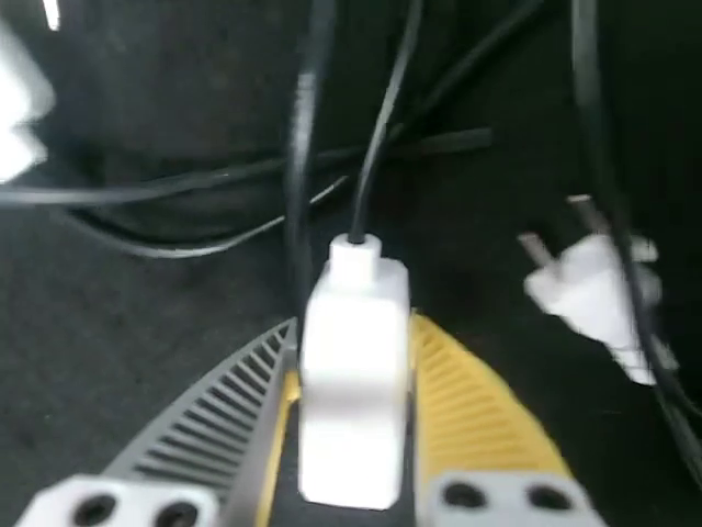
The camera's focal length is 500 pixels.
how far between the spot at (x=457, y=329) and the spot at (x=115, y=66)
a. 10 centimeters b. 19 centimeters
a.
Tell me if the spot at (x=457, y=329) is beyond 8 centimeters from the camera.
a. No b. Yes
b.
please estimate depth for the spot at (x=161, y=169)
a. 5 centimeters b. 11 centimeters
b.
Going by depth from the camera, is the spot at (x=63, y=264) the nearer one relative to the spot at (x=336, y=258)?
a. No b. Yes
a.
